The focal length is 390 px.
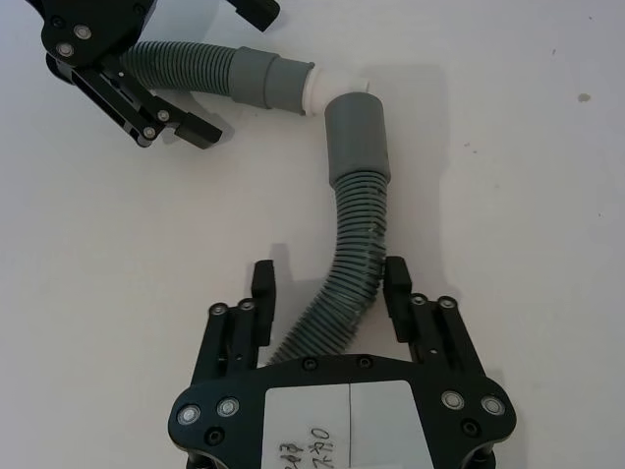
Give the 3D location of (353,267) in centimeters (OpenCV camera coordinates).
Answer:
(1.5, 1.2, 14.2)

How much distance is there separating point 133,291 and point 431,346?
12.4cm

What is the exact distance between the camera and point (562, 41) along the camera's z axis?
15.7cm

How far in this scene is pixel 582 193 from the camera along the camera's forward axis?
0.465ft

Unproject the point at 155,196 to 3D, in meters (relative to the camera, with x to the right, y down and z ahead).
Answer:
(-0.071, -0.017, 0.175)

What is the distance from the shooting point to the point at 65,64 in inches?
5.31

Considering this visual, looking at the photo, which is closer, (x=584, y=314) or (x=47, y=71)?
(x=584, y=314)

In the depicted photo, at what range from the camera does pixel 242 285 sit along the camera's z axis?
0.158m

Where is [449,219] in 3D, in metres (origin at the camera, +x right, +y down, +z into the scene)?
(0.053, -0.006, 0.148)

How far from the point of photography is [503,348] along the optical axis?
134 mm

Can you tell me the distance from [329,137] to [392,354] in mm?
85

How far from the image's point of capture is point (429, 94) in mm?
162

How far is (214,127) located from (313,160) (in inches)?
1.74

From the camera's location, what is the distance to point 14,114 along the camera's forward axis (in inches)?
7.86

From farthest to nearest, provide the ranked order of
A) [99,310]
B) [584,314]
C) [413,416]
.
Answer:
[99,310], [584,314], [413,416]

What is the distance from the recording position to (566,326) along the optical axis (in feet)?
0.436

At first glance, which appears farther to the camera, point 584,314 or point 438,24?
point 438,24

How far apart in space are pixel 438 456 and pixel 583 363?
0.249 feet

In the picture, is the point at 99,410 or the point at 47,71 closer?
the point at 99,410

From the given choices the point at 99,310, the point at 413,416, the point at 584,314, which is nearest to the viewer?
the point at 413,416

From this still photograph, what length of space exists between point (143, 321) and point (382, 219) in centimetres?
10.8

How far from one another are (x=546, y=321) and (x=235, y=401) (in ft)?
0.357

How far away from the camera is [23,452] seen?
159 millimetres
